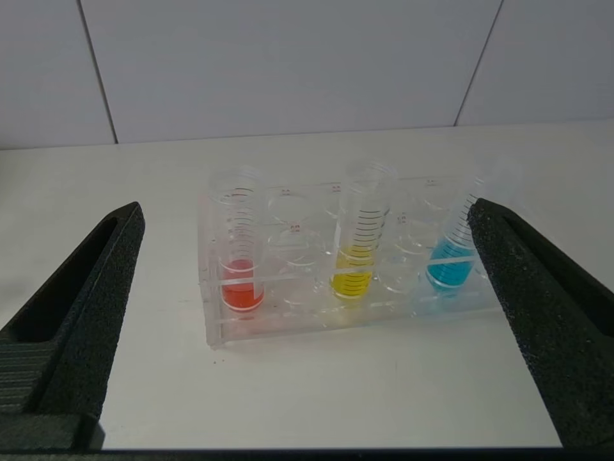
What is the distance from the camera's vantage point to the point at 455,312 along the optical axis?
33.4cm

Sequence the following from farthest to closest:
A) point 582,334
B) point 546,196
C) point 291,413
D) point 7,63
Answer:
point 546,196, point 7,63, point 291,413, point 582,334

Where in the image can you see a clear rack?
(279, 320)

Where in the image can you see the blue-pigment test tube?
(455, 251)

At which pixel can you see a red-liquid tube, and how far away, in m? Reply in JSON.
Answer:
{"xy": [241, 269], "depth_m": 0.271}

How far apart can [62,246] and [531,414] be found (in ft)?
1.238

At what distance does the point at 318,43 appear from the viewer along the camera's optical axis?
415 millimetres

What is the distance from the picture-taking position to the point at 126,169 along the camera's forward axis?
0.414m

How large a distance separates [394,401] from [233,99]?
33.0cm

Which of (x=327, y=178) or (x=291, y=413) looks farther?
(x=327, y=178)

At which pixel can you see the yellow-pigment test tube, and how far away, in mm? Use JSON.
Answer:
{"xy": [359, 256], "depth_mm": 277}

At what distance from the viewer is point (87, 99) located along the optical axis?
0.401 meters

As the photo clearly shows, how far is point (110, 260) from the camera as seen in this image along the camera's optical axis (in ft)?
0.298

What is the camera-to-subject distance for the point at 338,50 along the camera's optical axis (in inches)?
16.71

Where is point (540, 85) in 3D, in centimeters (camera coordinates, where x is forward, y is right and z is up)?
(51.2, 27.9, 17.4)

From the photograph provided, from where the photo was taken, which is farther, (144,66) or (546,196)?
(546,196)

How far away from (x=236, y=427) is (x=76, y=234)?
0.722 ft

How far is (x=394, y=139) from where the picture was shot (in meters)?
0.494

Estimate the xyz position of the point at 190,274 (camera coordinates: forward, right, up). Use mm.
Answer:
(331, -95, -36)

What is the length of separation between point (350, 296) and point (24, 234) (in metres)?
0.286

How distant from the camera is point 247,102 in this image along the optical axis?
444 mm
